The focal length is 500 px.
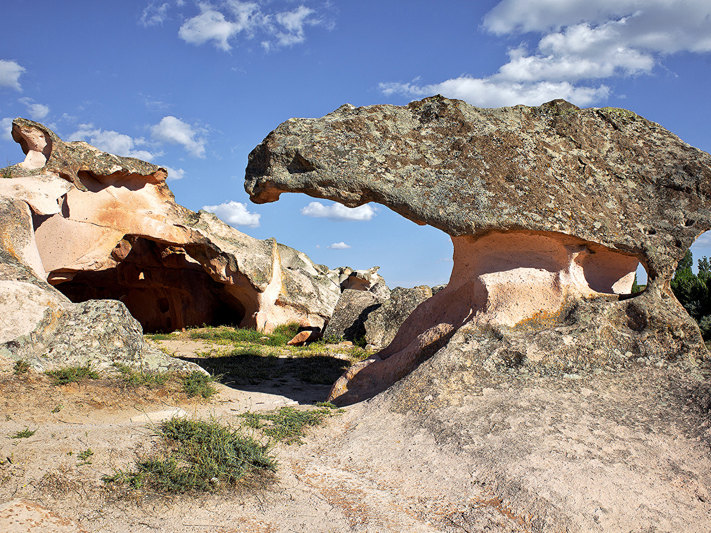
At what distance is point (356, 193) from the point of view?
4.64 m

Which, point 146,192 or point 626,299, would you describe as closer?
point 626,299

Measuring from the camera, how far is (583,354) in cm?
422

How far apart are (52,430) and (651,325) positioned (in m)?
4.73

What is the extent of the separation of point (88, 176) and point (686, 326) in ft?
33.6

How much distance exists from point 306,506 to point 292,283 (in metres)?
10.5

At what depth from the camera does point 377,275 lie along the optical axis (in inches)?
827

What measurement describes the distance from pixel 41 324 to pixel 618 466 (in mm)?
5000

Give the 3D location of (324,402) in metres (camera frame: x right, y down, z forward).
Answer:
(-0.31, 1.37, 5.08)

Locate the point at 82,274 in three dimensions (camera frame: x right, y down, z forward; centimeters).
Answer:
(-685, 20, 1291)

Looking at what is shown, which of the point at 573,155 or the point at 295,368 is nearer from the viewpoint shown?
the point at 573,155

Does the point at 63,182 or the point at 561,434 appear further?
the point at 63,182

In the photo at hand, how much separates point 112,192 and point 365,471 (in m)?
9.08

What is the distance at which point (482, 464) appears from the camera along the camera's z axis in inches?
127

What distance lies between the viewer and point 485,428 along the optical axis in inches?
142

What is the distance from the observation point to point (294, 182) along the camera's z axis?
15.4 feet

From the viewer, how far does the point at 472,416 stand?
12.3ft

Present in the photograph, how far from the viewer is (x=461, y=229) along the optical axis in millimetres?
4497

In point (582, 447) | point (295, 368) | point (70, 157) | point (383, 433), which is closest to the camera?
point (582, 447)

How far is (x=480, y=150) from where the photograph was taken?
4811mm

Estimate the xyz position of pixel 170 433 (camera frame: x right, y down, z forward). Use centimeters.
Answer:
(-128, 116, 355)

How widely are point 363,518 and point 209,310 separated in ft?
40.7

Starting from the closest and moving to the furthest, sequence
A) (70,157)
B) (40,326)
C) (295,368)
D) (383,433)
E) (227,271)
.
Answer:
1. (383,433)
2. (40,326)
3. (295,368)
4. (70,157)
5. (227,271)
